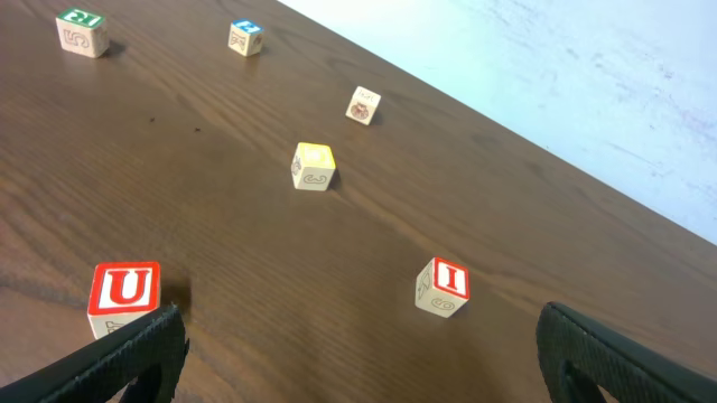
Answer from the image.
Question: Operator question: is the white block at x=81, y=24 on the right of the gripper?
[1] Yes
[2] No
Answer: 2

Question: Could you tell me how far to the left or right the pale block at x=364, y=100 is from the fingers?
Answer: 0.3 inches to the right

Question: How far must the end effector move forward until its tips are level with the pale block at x=364, y=100?
[1] 14.1 inches
[2] 23.0 inches
Answer: 1

